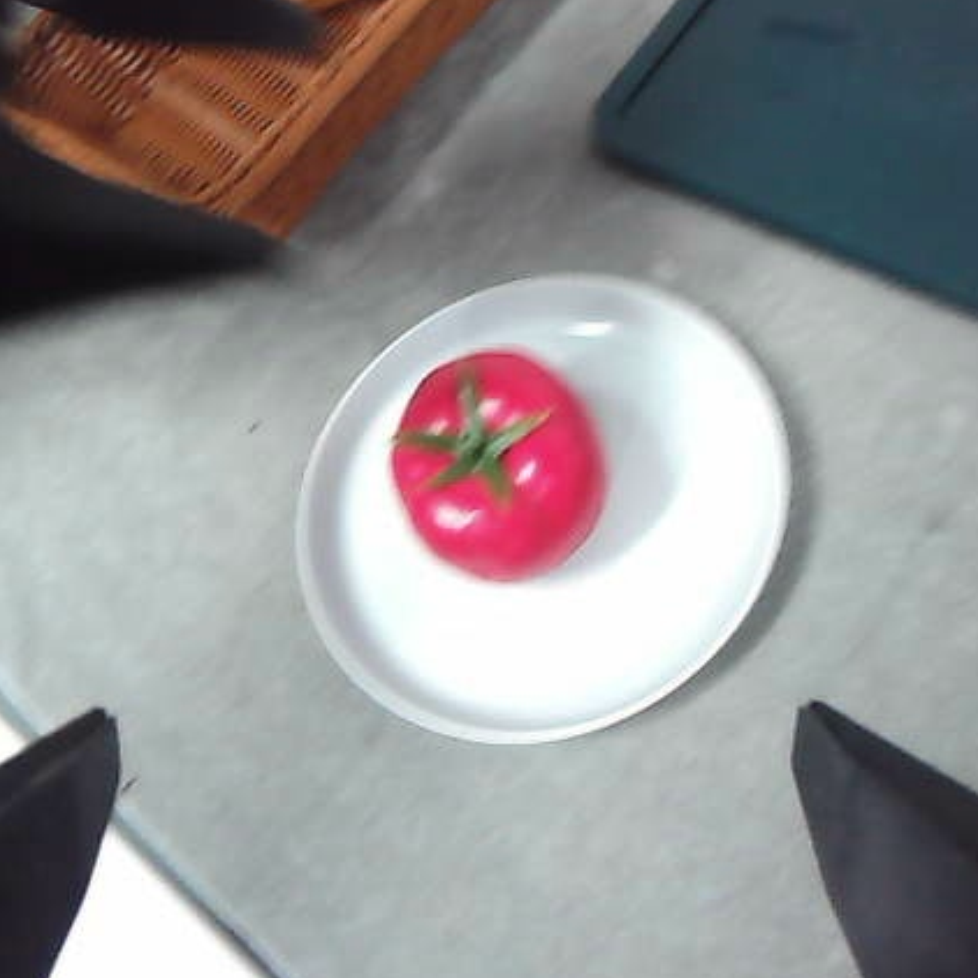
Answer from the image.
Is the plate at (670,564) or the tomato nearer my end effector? the tomato
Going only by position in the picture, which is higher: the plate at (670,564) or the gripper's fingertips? the plate at (670,564)
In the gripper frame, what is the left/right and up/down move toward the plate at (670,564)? right 3.0 inches; down 3.5 inches
